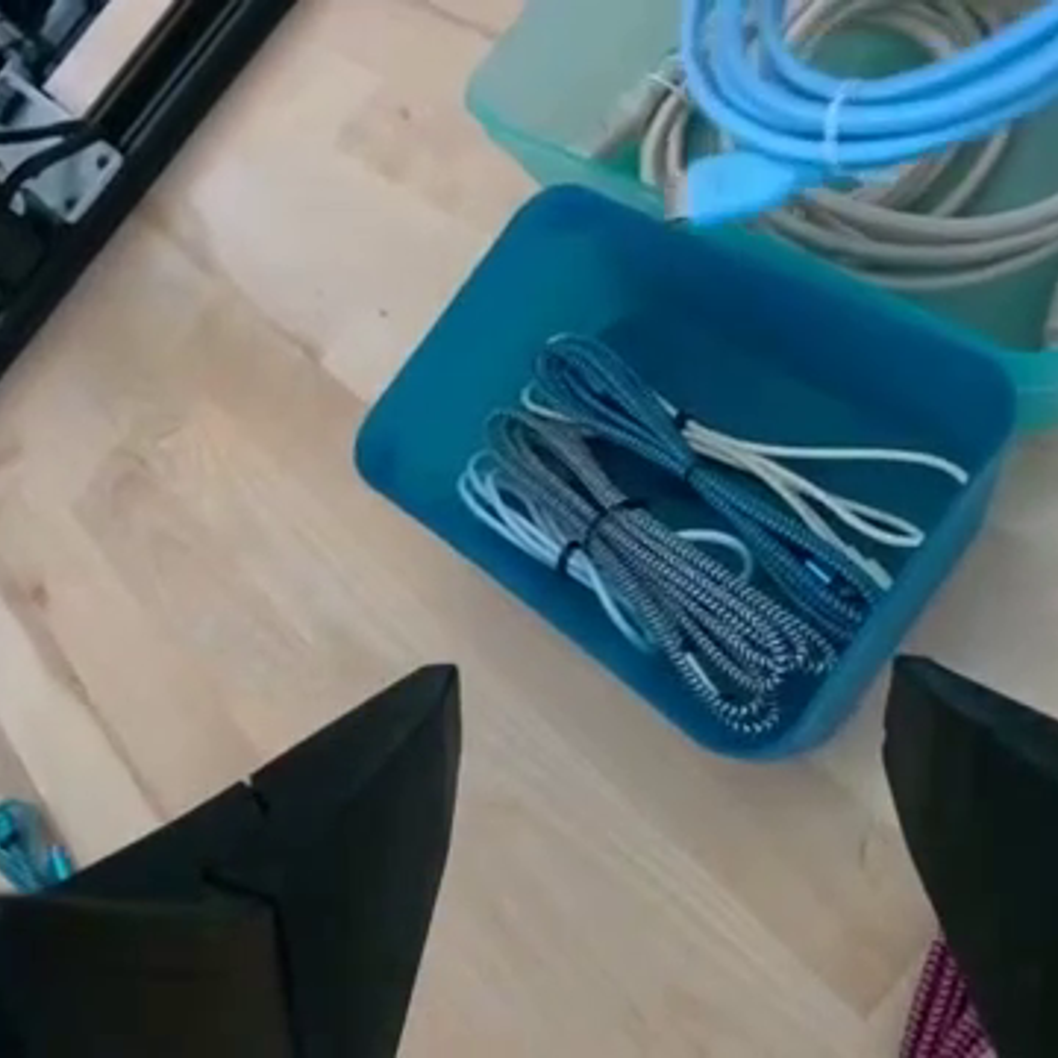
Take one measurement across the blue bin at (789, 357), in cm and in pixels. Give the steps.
Actual size ~ 13.0 cm
Edges: (561, 629), (819, 282)
Apparent size = sqrt((819 - 561)**2 + (629 - 282)**2) = 432 px
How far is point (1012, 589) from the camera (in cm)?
29.2
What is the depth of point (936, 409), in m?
0.29
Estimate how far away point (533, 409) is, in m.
0.36
